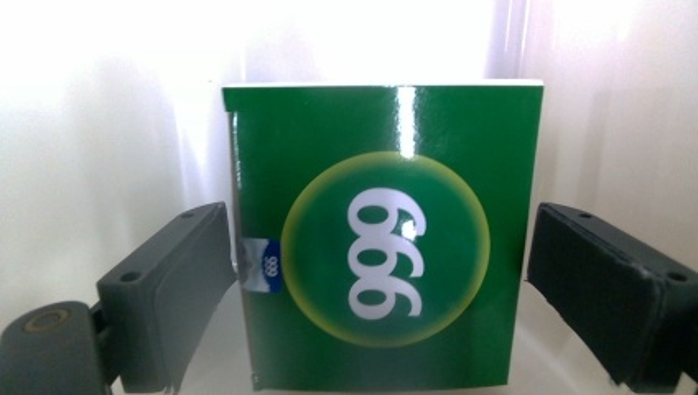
| farther from viewpoint pixel (614,134) vs pixel (432,359) | pixel (614,134) |
| pixel (443,148) to pixel (432,359) dist | 51 mm |
| pixel (443,148)/pixel (38,91) farther from lens | pixel (38,91) |
| pixel (148,134) depth value | 165 mm |
| pixel (422,252) camera distance | 82 mm |
